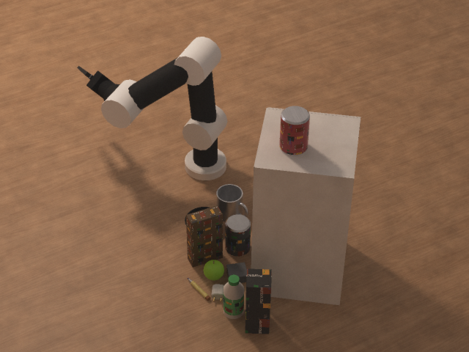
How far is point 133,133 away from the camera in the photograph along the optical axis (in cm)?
351.6

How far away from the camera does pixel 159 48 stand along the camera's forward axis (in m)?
3.875

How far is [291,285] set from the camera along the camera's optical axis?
9.658ft

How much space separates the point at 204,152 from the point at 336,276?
2.160 ft

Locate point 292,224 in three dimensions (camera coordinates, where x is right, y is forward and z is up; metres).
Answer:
(0.155, 2.780, -0.130)

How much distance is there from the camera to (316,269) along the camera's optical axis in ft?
9.459

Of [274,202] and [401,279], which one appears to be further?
[401,279]

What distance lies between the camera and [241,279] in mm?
3015

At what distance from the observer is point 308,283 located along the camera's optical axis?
2.927 metres

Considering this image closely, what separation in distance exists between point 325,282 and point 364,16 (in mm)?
1468

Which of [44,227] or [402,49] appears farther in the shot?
[402,49]

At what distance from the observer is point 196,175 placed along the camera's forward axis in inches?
131.25

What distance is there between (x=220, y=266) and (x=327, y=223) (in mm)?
403

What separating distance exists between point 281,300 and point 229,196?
419 millimetres

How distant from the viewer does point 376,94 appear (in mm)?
3677

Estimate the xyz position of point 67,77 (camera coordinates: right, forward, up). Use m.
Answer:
(-0.599, 3.740, 0.352)

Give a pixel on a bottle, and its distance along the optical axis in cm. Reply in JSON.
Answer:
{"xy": [233, 298], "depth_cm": 286.8}

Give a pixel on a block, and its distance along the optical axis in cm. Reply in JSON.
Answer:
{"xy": [237, 270], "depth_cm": 302.4}

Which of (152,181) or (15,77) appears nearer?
(152,181)
